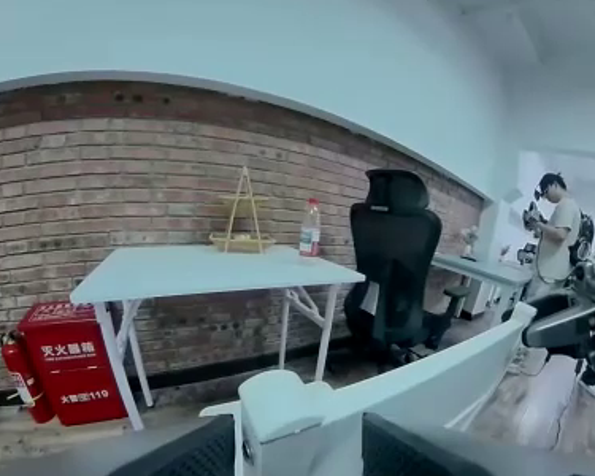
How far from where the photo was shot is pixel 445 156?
67.28 inches

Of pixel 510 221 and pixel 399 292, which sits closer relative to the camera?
pixel 399 292

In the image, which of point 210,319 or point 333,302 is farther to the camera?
point 210,319

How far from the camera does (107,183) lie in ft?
2.76

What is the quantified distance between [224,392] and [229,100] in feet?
4.67

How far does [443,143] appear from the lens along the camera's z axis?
5.503 feet

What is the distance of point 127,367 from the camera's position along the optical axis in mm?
935

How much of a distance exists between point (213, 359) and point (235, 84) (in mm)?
1308

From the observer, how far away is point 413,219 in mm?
942

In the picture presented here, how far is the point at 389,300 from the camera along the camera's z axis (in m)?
1.08

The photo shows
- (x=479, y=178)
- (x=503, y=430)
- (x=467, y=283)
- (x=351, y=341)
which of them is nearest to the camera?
(x=503, y=430)

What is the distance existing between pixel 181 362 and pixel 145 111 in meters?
1.18

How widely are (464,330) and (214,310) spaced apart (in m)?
2.60

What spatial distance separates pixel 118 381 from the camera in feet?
1.66

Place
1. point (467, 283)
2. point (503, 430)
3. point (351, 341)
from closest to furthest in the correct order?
point (503, 430)
point (351, 341)
point (467, 283)

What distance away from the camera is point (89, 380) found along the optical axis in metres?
0.67

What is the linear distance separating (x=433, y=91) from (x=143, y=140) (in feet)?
5.98

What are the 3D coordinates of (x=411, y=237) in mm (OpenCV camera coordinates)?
(472, -17, 957)

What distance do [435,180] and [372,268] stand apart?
4.051 feet

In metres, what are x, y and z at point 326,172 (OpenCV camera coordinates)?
(0.156, -0.366, 1.347)

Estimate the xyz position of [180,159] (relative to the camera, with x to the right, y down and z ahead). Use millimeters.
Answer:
(-491, -350, 981)

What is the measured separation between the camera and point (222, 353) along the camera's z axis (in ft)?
3.82

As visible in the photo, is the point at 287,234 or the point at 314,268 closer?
the point at 314,268
